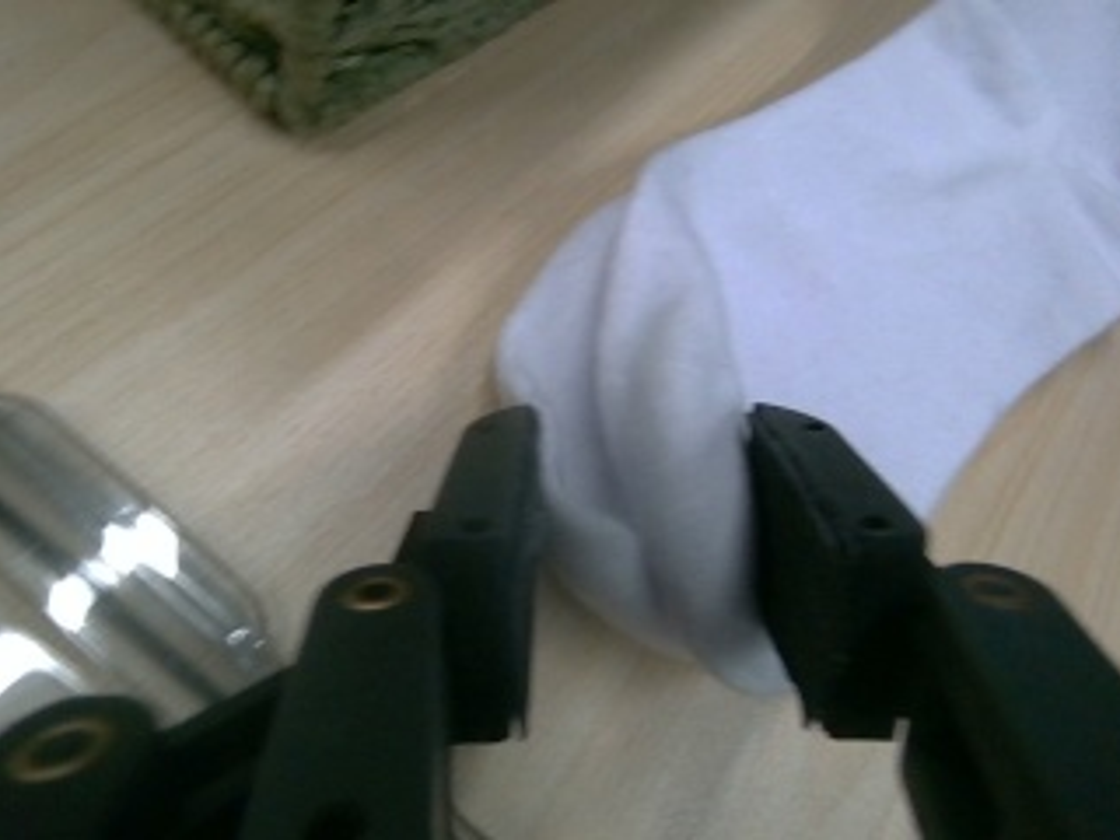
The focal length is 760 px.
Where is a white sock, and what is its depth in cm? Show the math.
Position in the image: (862, 257)
Edge pixels: (749, 115), (1026, 388)
Size in pixels = √((1026 − 749)² + (388 − 115)²) = 389 px
Actual size ≈ 8.5 cm
Distance = focal length × actual size / size in pixels = 760 × 8.5 / 389 = 16.6 cm
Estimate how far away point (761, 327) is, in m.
0.134
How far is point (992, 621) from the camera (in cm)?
6.4
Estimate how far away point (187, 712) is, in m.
0.086
